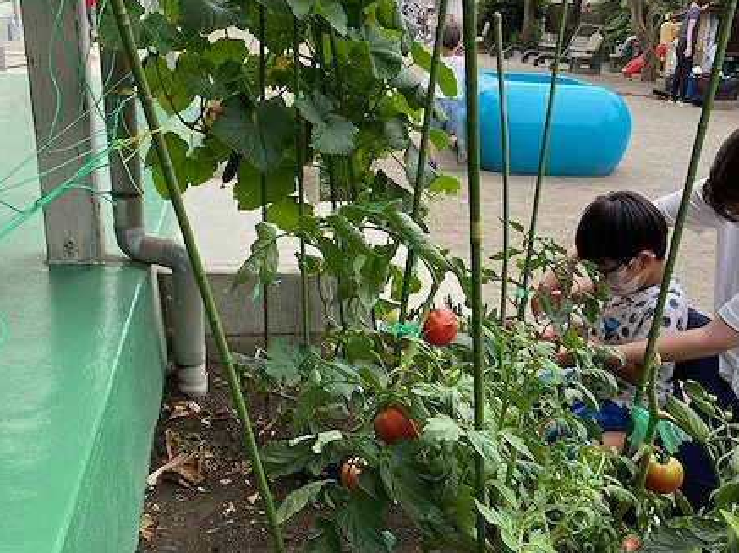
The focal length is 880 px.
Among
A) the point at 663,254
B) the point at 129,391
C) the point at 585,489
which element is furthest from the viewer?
the point at 663,254

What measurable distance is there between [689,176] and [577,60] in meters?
21.2

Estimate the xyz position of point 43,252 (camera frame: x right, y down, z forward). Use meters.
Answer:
(-0.88, -0.06, 2.46)

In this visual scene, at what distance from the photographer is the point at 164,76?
6.64ft

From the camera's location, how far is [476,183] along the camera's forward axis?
107 cm

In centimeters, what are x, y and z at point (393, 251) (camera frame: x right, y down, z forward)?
(4, -4, 147)

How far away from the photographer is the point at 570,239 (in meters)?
5.55

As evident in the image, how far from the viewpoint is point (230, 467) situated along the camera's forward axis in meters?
2.37

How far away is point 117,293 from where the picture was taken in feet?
7.24

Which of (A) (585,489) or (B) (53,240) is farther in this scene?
(B) (53,240)

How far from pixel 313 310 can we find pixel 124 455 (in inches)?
41.1

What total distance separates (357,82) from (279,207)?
1.20ft

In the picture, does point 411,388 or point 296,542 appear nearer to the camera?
point 411,388

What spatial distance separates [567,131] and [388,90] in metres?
5.89

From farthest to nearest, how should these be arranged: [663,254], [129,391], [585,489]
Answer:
[663,254], [129,391], [585,489]

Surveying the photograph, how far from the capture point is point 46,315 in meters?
2.05

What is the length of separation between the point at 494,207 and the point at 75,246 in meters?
4.53

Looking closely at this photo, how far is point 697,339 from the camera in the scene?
6.60ft

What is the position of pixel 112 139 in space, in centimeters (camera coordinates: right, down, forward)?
(-66, -35, 235)

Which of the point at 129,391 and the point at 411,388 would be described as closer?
the point at 411,388

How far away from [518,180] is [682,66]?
28.7ft

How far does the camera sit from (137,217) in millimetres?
2413

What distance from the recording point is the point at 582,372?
60.0 inches
